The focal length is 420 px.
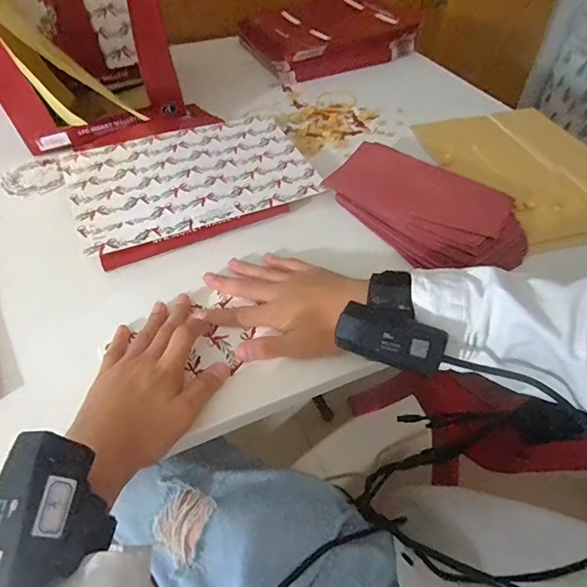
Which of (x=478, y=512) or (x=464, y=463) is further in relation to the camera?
(x=464, y=463)

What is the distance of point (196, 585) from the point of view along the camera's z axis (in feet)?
1.12

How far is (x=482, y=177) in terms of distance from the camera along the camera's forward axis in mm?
521

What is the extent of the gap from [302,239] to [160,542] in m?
0.30

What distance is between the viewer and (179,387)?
300 mm

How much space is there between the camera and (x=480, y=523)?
0.38 m

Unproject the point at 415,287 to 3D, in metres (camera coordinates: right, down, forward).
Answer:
(0.087, -0.004, 0.303)

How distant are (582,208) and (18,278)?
576 mm

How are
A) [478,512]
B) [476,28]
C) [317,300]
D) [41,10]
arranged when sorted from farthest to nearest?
[476,28], [41,10], [478,512], [317,300]

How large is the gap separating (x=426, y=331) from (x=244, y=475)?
0.21 m

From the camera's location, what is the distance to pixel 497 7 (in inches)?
47.44

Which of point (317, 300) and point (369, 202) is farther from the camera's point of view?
point (369, 202)

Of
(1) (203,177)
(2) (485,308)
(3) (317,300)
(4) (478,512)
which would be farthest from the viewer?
(1) (203,177)

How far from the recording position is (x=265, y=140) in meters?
0.52

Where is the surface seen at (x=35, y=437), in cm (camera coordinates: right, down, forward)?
(-12.1, 6.8, 20.0)

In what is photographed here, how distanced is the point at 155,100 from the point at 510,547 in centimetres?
60.7

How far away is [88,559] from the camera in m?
0.21

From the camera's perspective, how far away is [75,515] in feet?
0.66

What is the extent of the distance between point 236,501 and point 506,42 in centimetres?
149.0

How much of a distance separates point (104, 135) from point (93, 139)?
14 millimetres

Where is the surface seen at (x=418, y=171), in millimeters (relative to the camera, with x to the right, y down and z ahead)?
(136, -133, 464)

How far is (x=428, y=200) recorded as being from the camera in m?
0.43

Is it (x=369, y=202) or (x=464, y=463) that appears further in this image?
(x=464, y=463)
